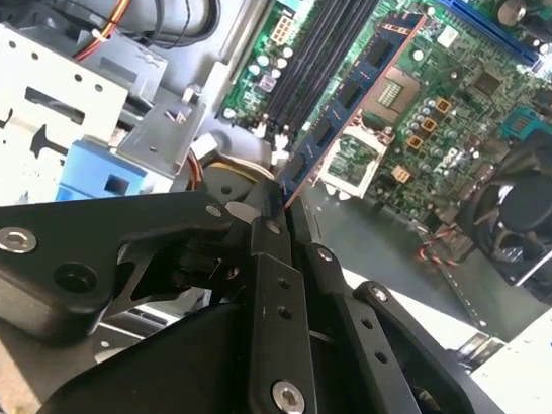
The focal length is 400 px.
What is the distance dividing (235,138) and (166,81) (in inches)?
3.03

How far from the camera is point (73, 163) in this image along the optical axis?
196 mm

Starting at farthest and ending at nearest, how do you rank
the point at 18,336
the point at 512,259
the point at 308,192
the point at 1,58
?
the point at 308,192 → the point at 512,259 → the point at 1,58 → the point at 18,336

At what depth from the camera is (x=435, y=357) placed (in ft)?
0.31

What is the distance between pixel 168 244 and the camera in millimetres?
91

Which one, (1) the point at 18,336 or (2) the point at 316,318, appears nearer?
(1) the point at 18,336

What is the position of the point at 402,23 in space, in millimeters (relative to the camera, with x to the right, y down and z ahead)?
(41, -59, 131)

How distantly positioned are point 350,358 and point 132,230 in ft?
0.17

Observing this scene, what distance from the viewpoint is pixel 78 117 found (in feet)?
0.66

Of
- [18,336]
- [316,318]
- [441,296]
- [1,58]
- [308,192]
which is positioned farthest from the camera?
[308,192]

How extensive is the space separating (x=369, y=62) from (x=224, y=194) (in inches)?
10.55

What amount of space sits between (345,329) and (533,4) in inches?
13.53

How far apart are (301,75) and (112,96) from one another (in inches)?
6.95

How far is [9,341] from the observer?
0.06 m

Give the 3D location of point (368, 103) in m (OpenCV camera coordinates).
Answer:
(0.078, -0.088, 0.343)

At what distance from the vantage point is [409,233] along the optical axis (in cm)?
38.8

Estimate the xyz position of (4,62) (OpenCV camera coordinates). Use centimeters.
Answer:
(-12.6, -6.8, 18.1)

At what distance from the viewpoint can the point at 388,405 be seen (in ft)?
0.22

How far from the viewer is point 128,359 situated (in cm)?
6.3

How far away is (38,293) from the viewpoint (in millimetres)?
61

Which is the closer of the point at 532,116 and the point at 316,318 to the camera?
the point at 316,318

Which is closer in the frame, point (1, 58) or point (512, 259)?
point (1, 58)

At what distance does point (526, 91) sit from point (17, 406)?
40.5 centimetres
